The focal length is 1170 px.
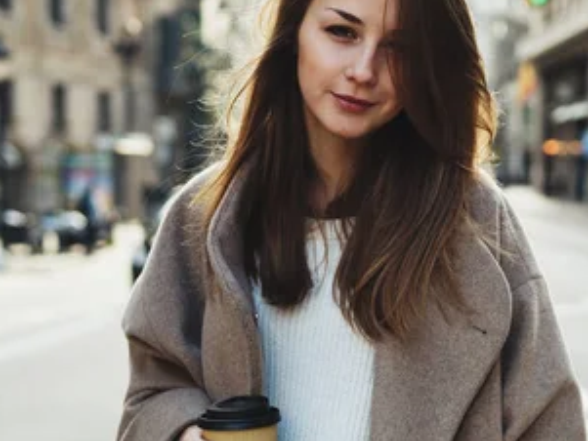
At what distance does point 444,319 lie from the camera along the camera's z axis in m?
1.81

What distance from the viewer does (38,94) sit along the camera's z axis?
3891 centimetres

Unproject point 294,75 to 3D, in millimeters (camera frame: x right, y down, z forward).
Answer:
(0, -260, 2087)

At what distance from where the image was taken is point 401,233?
6.13ft

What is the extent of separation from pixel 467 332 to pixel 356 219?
0.29 m

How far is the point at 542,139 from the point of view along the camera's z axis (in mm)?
69354

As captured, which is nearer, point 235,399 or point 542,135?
point 235,399

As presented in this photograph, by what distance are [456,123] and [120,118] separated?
1744 inches

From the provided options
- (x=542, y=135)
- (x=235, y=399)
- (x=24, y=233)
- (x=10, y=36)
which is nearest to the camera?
(x=235, y=399)

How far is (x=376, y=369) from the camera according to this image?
181 cm

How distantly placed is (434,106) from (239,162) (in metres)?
0.37

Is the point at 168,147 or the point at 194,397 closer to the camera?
the point at 194,397

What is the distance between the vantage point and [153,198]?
1113 centimetres

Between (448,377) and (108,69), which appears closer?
(448,377)

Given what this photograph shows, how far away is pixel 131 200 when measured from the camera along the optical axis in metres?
46.8

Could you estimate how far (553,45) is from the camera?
206 feet

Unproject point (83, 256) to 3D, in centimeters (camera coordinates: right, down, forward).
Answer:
(-495, 85, 2762)

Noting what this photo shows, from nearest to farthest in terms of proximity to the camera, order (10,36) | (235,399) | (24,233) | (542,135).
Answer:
(235,399) → (24,233) → (10,36) → (542,135)

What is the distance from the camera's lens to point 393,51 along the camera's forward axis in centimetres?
187

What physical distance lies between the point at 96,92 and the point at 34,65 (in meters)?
5.10

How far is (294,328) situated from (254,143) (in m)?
0.35

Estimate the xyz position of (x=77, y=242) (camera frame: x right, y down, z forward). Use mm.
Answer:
(-5243, 547, 28486)

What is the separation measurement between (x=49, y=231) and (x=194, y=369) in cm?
3092
